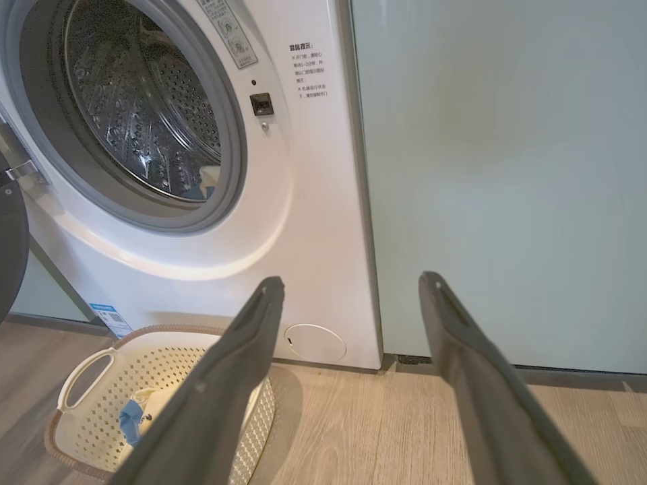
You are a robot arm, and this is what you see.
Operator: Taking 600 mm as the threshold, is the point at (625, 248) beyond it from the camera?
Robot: no
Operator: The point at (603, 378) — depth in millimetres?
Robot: 511 mm
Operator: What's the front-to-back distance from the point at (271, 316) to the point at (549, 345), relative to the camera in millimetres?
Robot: 349 mm
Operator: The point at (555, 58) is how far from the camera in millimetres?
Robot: 247 mm
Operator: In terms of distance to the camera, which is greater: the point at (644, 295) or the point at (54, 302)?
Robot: the point at (54, 302)
